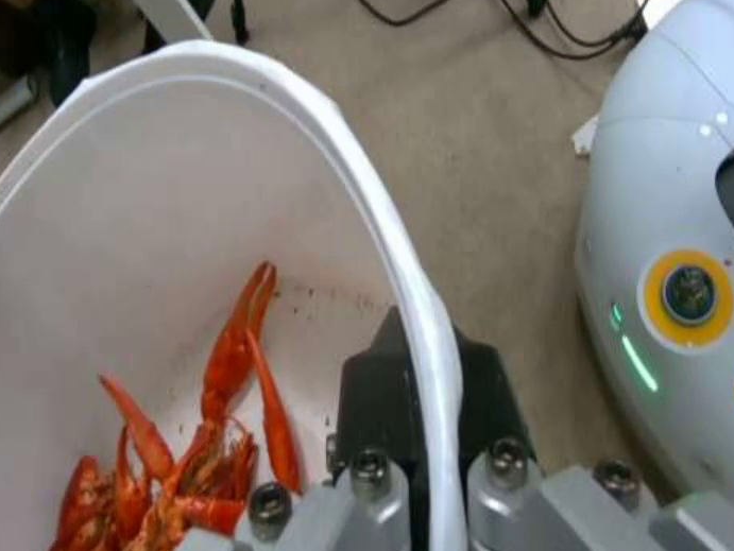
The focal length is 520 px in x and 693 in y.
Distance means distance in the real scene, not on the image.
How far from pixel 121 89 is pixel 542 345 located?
2.484 ft

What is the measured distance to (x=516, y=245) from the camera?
3.011ft

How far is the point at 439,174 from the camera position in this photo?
3.335 ft

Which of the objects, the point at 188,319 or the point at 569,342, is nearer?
the point at 188,319

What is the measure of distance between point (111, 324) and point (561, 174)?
0.841 metres

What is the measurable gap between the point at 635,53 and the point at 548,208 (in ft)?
0.867

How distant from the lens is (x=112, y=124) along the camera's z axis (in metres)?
0.223

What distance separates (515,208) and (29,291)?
32.57 inches

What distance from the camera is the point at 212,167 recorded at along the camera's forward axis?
229mm

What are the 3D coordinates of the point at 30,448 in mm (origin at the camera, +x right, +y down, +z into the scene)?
(-166, 64, 251)

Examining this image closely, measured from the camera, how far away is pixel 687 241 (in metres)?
0.570

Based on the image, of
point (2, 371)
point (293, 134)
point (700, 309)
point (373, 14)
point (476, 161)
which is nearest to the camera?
point (293, 134)

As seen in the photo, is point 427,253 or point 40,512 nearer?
point 40,512

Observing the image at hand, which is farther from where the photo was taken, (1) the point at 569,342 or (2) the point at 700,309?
(1) the point at 569,342

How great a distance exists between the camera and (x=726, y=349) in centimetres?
52.7

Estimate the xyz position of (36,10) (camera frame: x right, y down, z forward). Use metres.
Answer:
(-0.947, -0.572, 1.485)

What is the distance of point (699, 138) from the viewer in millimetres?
603

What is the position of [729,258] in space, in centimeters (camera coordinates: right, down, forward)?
(39.2, -1.4, 54.9)

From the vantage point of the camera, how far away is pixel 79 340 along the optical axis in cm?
26.1

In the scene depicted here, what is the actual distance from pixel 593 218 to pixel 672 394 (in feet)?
0.616

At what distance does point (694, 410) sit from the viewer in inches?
21.52

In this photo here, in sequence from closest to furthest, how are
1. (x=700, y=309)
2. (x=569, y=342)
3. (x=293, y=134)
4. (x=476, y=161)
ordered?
(x=293, y=134) → (x=700, y=309) → (x=569, y=342) → (x=476, y=161)

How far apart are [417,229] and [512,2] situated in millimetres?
446
